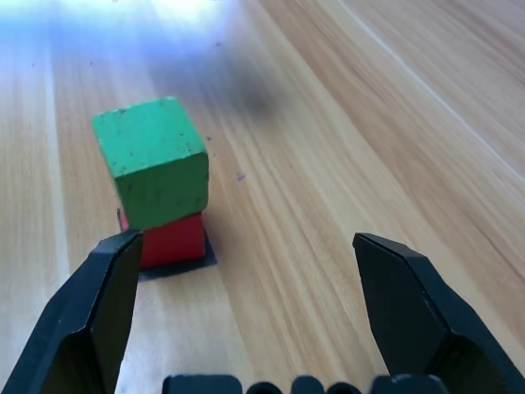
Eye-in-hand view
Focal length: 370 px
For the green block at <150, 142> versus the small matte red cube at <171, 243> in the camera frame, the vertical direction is up.
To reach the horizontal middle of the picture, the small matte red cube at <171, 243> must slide right.
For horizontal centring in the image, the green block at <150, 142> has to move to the right.
